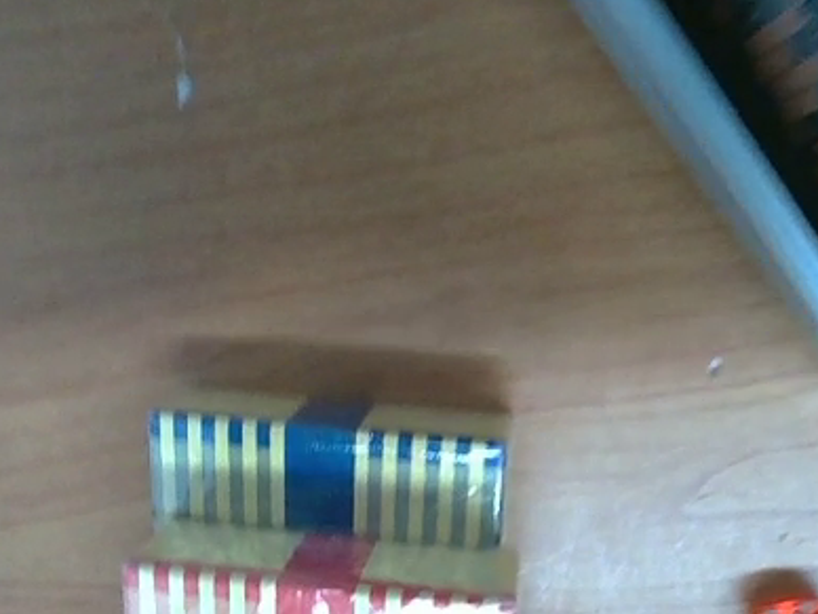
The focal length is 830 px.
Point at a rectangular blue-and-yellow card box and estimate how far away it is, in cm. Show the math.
Pixel: (397, 473)
Edges: (150, 454), (503, 482)
Span in the image = √((503 - 150)² + (482 - 454)²) = 354 px
Physical span ≈ 6.4 cm
Depth = focal length · physical span / span in the image = 830 · 6.4 / 354 = 15.0 cm
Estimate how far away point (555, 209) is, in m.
0.151
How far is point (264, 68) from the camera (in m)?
0.149
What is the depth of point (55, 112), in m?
0.154
